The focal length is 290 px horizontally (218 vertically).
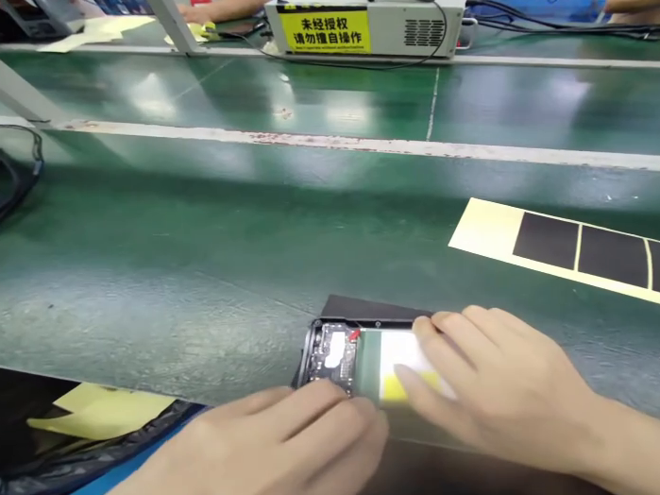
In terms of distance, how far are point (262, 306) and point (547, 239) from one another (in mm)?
310

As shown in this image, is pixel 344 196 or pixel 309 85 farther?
pixel 309 85

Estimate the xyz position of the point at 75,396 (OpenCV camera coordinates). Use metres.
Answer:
(-0.485, 0.378, 0.714)

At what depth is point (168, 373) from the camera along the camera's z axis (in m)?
0.287

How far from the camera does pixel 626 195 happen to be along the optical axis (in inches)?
12.14

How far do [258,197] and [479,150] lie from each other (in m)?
0.329

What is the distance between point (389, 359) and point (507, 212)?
255mm

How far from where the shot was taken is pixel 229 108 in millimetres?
1152

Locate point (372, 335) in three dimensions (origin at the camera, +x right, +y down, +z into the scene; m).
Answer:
(0.033, 0.085, 0.227)

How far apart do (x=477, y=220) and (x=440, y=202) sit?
2.10 inches

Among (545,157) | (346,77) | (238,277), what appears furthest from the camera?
(346,77)

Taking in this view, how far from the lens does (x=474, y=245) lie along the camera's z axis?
300 mm

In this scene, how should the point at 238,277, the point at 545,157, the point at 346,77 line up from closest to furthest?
the point at 238,277 < the point at 545,157 < the point at 346,77

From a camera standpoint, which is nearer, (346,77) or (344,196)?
(344,196)

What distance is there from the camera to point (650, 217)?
0.940 ft

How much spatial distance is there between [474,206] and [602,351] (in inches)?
8.49

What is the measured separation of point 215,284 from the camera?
32.9 cm

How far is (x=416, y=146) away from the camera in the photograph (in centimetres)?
41.1

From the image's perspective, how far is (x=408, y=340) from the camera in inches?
8.52

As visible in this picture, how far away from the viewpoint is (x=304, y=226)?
350 mm

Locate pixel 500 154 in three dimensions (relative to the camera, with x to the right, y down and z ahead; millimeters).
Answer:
(250, -181, 381)

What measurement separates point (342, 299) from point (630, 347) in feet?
0.828

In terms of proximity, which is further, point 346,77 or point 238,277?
point 346,77
